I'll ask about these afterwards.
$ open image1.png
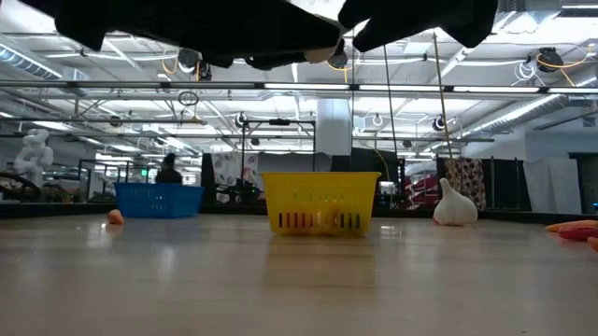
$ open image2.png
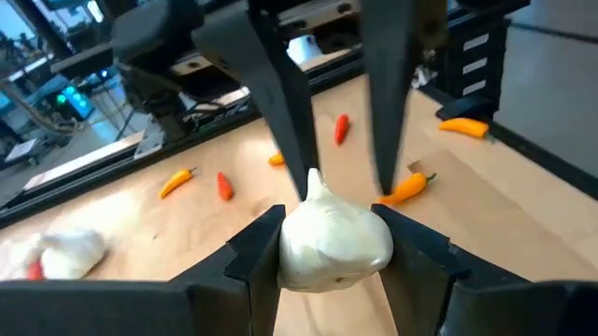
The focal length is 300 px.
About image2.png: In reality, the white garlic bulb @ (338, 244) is 0.031 m wide.
